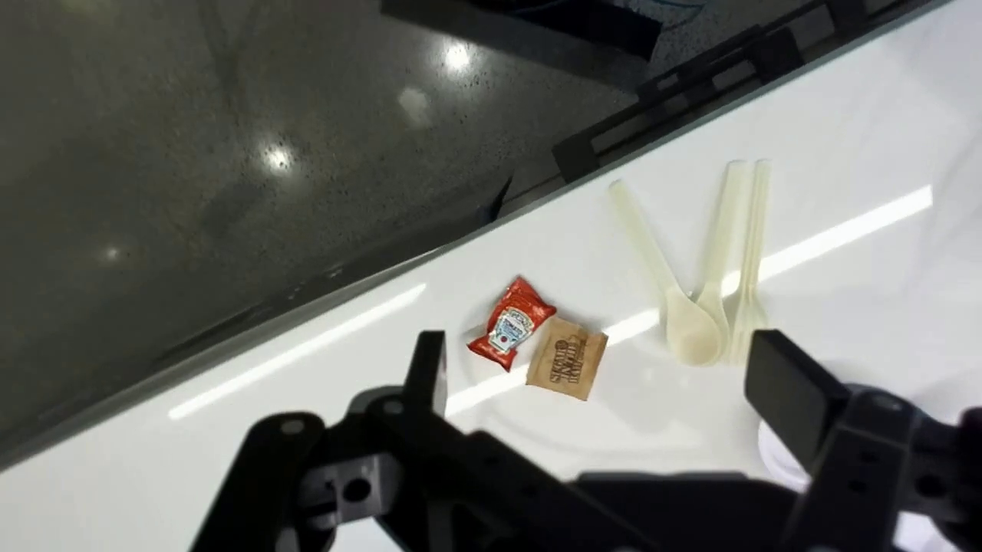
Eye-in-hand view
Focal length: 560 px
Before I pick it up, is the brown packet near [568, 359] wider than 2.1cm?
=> Yes.
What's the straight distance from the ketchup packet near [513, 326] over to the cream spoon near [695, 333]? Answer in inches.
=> About 5.2in.
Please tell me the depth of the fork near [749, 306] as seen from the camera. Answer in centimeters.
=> About 40.0cm.
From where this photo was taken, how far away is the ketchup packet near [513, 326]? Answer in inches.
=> About 16.3in.
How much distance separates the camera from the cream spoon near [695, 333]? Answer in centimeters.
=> About 40.6cm.
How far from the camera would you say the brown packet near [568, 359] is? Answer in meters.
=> About 0.420m.
